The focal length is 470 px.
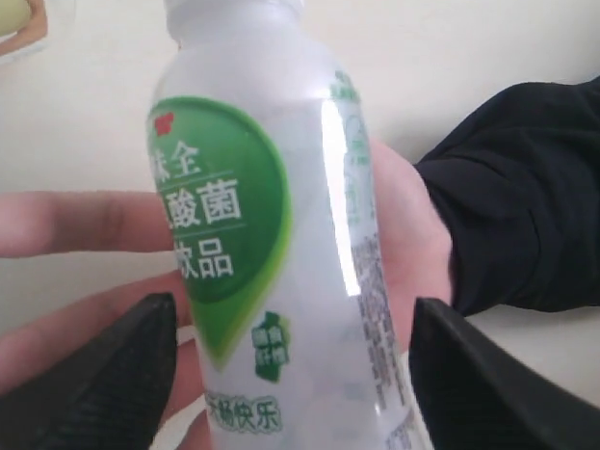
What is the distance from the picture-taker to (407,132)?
1.063 ft

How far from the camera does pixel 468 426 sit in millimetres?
90

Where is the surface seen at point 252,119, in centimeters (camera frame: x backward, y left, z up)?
(-9.5, 1.0, 2.2)

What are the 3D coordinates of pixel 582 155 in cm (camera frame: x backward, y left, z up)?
(-23.3, -13.7, 3.4)

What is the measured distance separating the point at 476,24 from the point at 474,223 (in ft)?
0.849

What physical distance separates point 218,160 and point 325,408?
5.6cm

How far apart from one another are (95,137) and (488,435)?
0.691 ft

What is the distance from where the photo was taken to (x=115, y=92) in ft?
0.773

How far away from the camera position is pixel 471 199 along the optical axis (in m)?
0.191

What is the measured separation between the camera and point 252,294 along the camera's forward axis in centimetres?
9.9

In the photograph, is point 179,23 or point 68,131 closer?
point 179,23

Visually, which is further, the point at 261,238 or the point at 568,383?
the point at 568,383

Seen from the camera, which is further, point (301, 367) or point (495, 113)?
point (495, 113)

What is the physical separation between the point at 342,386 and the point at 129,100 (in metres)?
0.193

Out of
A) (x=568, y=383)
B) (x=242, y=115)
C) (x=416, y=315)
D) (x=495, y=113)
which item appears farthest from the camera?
(x=568, y=383)

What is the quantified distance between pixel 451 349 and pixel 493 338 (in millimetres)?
255

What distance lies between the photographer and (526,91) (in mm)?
263

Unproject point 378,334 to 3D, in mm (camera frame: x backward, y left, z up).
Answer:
(-106, -17, -24)

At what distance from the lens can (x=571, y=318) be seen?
366 mm

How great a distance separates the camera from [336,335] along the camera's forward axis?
0.101 meters

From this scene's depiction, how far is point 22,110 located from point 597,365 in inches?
16.38

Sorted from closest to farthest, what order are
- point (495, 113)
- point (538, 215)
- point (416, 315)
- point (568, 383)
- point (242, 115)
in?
point (242, 115) < point (416, 315) < point (538, 215) < point (495, 113) < point (568, 383)

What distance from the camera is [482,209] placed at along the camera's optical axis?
191 millimetres
